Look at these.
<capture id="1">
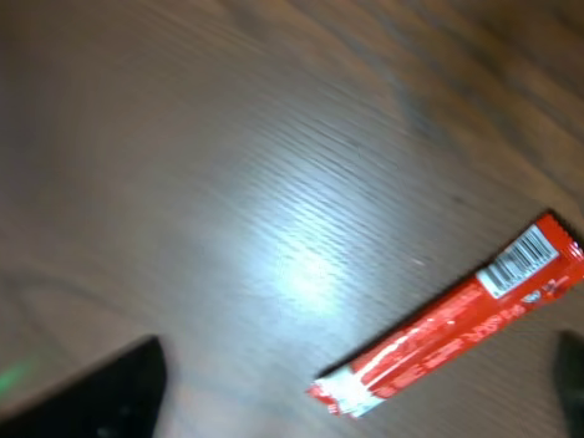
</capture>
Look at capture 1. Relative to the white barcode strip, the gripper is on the left.
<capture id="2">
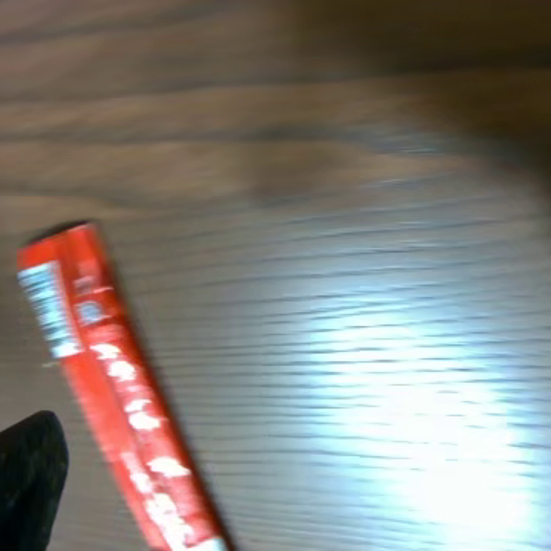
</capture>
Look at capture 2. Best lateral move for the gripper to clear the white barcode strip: right.
